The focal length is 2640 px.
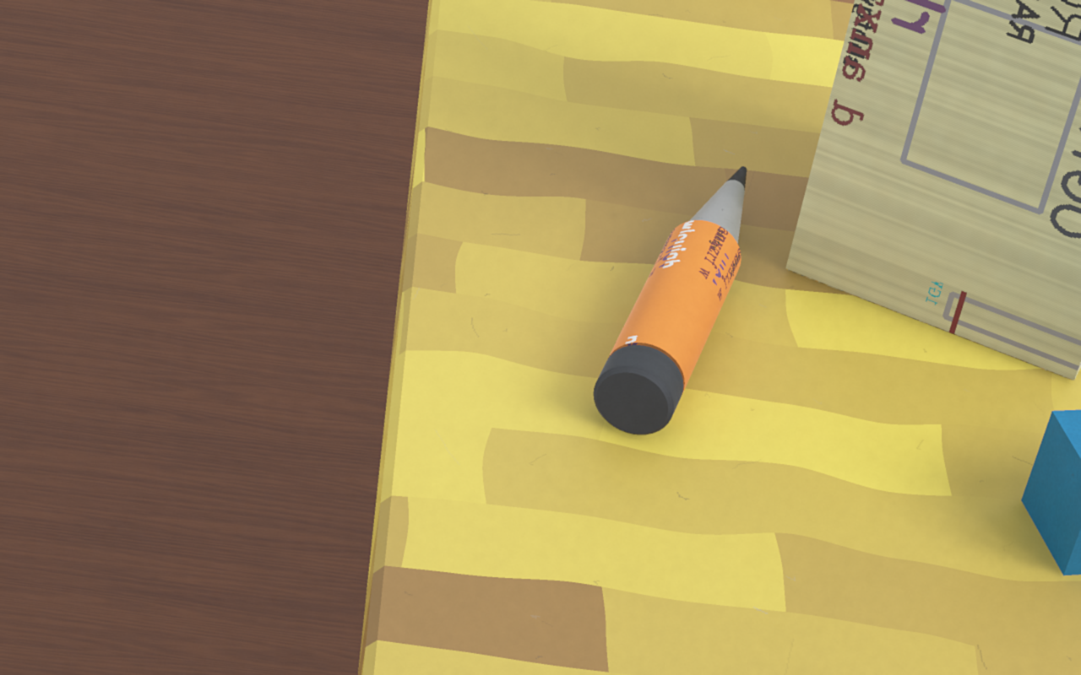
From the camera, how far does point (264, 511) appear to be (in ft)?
6.075

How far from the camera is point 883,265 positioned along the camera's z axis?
1.977ft

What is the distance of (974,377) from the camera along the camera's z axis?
593mm

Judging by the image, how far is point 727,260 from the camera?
589 mm

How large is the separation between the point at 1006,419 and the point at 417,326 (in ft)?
0.432

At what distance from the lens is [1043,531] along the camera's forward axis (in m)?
0.551

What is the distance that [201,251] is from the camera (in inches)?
82.01

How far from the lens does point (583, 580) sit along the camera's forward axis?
0.520 metres

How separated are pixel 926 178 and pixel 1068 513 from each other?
0.088 metres

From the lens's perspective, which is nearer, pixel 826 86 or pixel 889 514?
pixel 889 514

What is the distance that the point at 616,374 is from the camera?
54.9 centimetres

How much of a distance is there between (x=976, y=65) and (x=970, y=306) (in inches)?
2.39

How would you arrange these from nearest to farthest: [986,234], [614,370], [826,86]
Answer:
[614,370], [986,234], [826,86]

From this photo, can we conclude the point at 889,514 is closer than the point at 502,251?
Yes

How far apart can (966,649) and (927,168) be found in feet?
0.388

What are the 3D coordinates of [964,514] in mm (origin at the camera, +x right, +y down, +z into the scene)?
(89, 37, 554)

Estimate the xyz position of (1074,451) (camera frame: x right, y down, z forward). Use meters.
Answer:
(0.109, 0.023, 0.537)
